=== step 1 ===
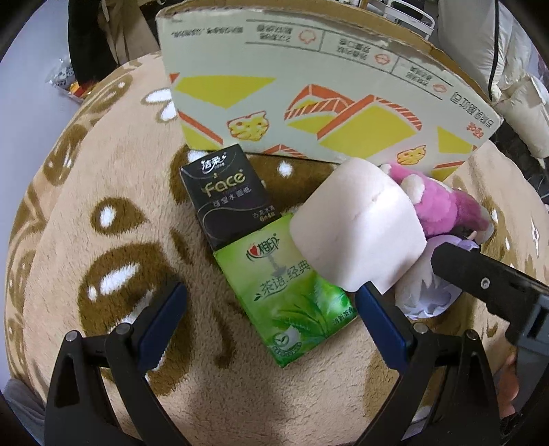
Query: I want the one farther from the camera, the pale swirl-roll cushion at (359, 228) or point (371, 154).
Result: The more distant is point (371, 154).
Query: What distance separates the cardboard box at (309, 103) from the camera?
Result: Around 4 in.
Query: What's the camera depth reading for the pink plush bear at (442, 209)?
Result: It's roughly 4 in from the lens.
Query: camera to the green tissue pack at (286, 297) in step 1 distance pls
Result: That's 4 in.
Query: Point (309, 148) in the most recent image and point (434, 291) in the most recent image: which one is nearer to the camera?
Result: Point (434, 291) in the most recent image, I think.
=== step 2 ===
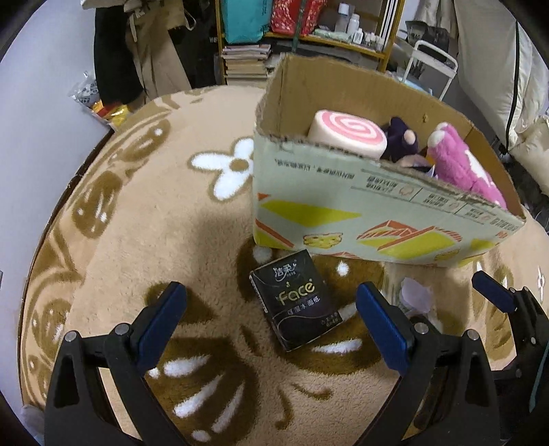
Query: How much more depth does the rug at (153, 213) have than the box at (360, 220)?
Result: My estimate is 3 in.
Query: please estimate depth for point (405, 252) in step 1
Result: It's about 4 in away.
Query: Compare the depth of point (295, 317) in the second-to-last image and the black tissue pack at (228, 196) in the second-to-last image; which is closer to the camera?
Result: Point (295, 317) in the second-to-last image.
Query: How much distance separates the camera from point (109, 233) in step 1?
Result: 5 in from the camera.
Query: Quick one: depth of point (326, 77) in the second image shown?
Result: It's roughly 6 in from the lens.
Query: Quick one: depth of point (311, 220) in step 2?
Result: Somewhere near 5 in.
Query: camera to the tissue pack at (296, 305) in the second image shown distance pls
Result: That's 5 in.
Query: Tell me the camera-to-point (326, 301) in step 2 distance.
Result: Its depth is about 6 in.
